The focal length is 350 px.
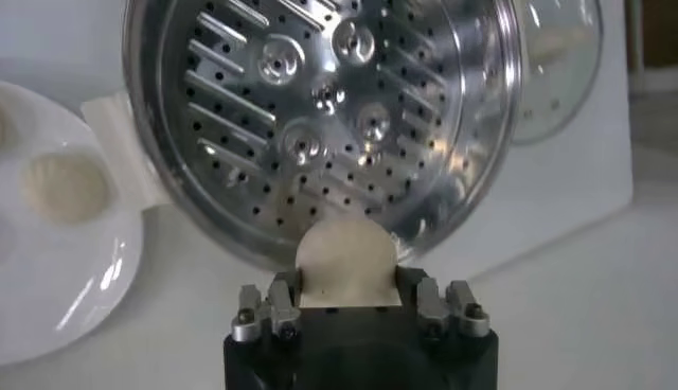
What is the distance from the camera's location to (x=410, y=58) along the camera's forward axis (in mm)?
335

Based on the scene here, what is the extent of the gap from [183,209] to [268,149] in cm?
10.1

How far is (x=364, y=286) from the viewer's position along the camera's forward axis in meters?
0.24

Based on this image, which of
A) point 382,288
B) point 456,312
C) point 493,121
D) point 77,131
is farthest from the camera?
point 77,131

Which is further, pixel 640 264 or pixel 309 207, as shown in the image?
pixel 640 264

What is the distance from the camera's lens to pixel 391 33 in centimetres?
32.6

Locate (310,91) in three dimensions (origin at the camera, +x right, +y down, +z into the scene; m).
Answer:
(-0.027, -0.098, 0.314)

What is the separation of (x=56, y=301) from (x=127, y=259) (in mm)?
101

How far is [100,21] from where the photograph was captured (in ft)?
1.25

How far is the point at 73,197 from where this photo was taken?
401 mm

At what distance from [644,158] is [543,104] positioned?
0.879ft

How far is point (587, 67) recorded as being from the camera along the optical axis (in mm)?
569

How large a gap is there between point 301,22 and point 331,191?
151mm

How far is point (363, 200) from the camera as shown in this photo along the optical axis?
0.34 meters

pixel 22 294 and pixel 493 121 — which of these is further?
pixel 22 294

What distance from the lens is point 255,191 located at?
0.32m

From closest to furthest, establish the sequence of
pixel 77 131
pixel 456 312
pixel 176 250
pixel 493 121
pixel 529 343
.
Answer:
pixel 456 312 → pixel 493 121 → pixel 77 131 → pixel 176 250 → pixel 529 343

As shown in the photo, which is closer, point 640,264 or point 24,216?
point 24,216

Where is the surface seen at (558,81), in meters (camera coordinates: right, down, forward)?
(0.351, -0.194, 0.558)

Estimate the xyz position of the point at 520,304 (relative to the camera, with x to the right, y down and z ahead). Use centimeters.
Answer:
(31.5, 18.1, 60.9)

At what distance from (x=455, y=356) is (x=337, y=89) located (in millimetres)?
248

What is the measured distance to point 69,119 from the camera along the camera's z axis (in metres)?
0.37

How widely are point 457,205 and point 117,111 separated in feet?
0.89
